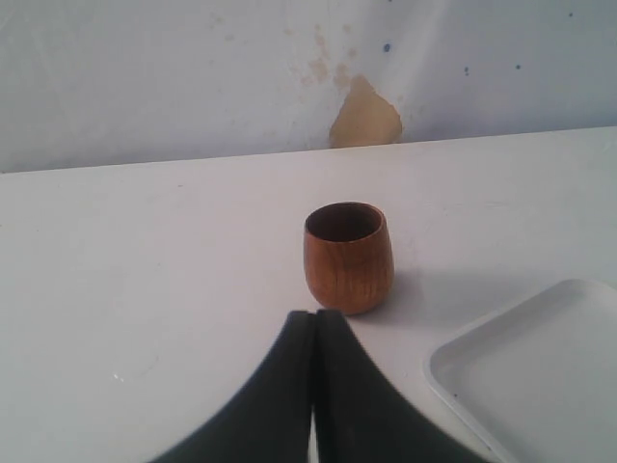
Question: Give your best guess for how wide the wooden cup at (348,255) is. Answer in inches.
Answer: about 2.8 inches

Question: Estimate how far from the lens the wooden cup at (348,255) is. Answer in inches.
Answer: about 14.1 inches

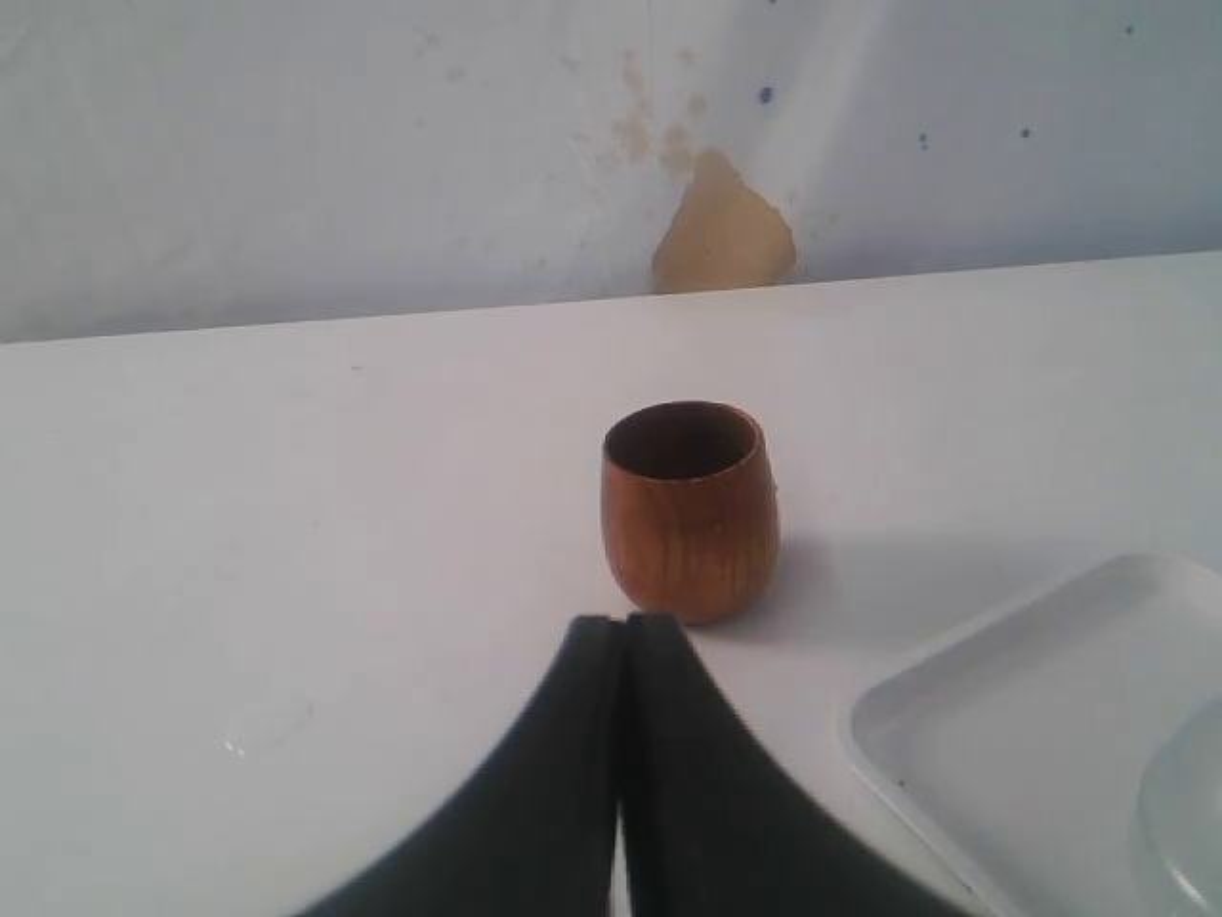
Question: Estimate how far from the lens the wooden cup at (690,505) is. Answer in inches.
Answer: about 14.2 inches

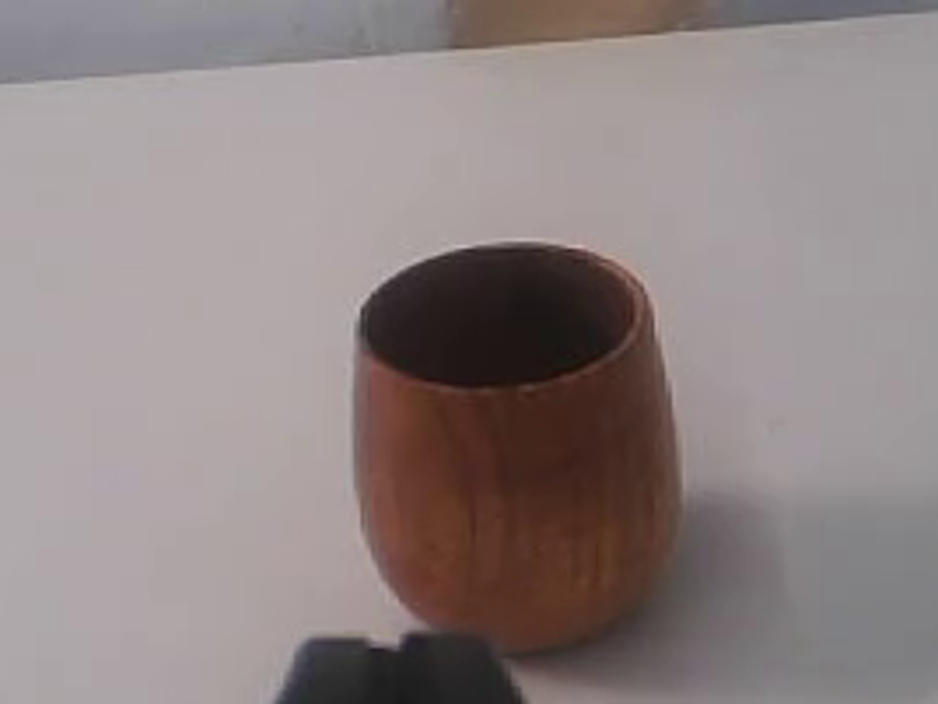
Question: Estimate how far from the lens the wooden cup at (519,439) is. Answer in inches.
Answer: about 14.1 inches

